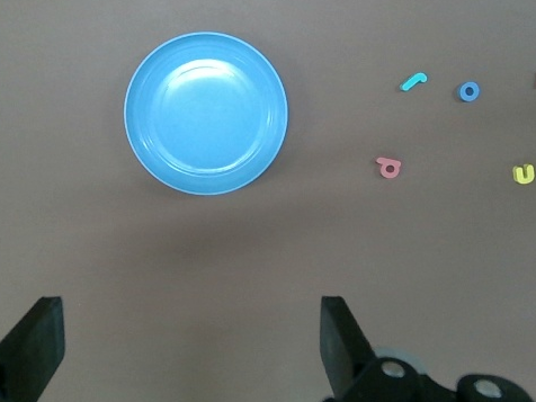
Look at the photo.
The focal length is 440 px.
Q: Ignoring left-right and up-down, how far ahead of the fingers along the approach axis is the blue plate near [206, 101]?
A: 0.388 m.
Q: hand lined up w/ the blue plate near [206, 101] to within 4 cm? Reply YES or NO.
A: NO.
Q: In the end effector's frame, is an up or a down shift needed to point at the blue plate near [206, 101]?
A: Up.
